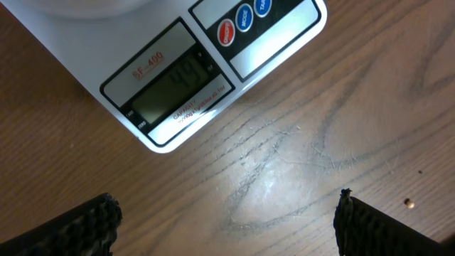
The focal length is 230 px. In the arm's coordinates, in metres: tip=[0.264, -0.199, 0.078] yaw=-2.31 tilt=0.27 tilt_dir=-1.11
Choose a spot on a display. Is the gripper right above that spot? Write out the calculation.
Display: pixel (178, 85)
Going straight down, the gripper lands at: (216, 147)
Gap right in the image ≈ -0.025 m
Gap up in the image ≈ 0.049 m
Image right, in the arm's axes = (cos(yaw), sin(yaw)) = (cos(-2.31), sin(-2.31)) = (-0.674, -0.739)
Image up, in the arm's axes = (-sin(yaw), cos(yaw)) = (0.739, -0.674)
Move = gap right × image right + gap up × image up = -0.025 × (-0.674, -0.739) + 0.049 × (0.739, -0.674) = (0.053, -0.015) m
Goal = tip + move = (0.264, -0.199) + (0.053, -0.015) = (0.317, -0.214) m
Distance to move = √(0.053² + (-0.015)²) = 0.055 m
Lined up (within 0.02 m)? 0.055 ≥ 0.02, so no
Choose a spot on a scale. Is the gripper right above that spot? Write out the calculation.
Scale: pixel (166, 60)
Going straight down, the gripper lands at: (216, 147)
Gap right in the image ≈ -0.032 m
Gap up in the image ≈ 0.064 m
Image right, in the arm's axes = (cos(yaw), sin(yaw)) = (cos(-2.31), sin(-2.31)) = (-0.674, -0.739)
Image up, in the arm's axes = (-sin(yaw), cos(yaw)) = (0.739, -0.674)
Move = gap right × image right + gap up × image up = -0.032 × (-0.674, -0.739) + 0.064 × (0.739, -0.674) = (0.069, -0.019) m
Goal = tip + move = (0.264, -0.199) + (0.069, -0.019) = (0.333, -0.218) m
Distance to move = √(0.069² + (-0.019)²) = 0.072 m
Lined up (within 0.02 m)? 0.072 ≥ 0.02, so no
